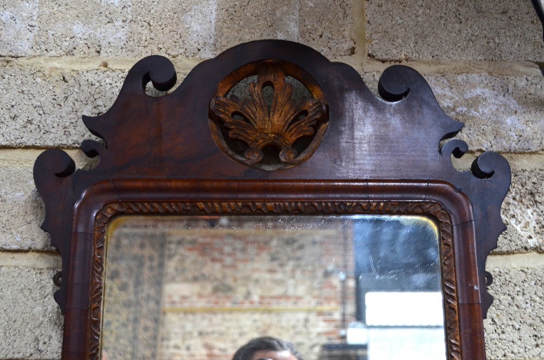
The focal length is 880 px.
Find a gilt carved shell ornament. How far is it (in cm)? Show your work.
Position in the image: (267, 122)
Endpoints: (209, 111), (327, 124)
Size in pixels = √((327 − 209)² + (124 − 111)²) = 119 px
Real size ≈ 12.3 cm
Distance from the camera = focal length × real size / size in pixels = 880 × 12.3 / 119 = 91.0 cm
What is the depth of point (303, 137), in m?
0.93
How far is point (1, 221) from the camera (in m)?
0.93
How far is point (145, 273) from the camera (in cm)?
88.8
